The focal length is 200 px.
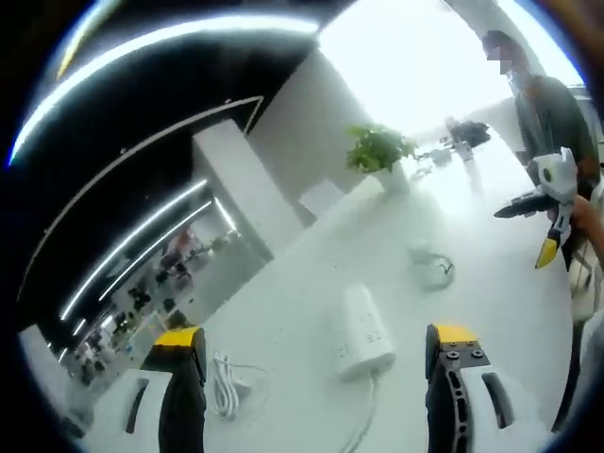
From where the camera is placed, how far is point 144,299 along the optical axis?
309.4 centimetres

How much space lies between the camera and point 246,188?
2604 mm

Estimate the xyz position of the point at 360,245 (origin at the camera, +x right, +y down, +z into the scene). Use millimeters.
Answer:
(159, 27, 632)

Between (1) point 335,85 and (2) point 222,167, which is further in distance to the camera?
(2) point 222,167

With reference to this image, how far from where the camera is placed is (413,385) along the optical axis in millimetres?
183

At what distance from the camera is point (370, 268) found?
1.620ft

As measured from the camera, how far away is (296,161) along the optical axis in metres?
3.135

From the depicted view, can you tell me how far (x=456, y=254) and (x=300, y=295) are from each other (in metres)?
0.437

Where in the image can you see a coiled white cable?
(226, 382)

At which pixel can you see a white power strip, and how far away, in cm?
[363, 331], 29.0 cm

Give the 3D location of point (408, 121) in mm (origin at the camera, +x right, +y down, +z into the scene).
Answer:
(1017, -1212, 1648)

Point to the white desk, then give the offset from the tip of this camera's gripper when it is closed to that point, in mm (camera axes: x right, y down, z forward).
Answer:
[283, 302], offset (-83, 155, 480)

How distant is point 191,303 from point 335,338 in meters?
2.039

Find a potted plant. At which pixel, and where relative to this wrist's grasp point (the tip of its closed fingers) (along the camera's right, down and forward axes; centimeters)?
(377, 151), offset (29.1, -41.9, 64.3)

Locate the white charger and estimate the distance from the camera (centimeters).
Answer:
(425,256), 36.8 centimeters

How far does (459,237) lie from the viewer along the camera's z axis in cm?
36.0

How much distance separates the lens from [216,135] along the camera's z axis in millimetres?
2366

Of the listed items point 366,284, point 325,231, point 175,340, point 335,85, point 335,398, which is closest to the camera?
point 175,340

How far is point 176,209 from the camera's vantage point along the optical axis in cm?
368.5

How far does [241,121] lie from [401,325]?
358.5 centimetres

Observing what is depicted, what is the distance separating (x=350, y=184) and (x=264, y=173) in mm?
1249

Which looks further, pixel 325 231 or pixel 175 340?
pixel 325 231

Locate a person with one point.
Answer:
(547, 105)
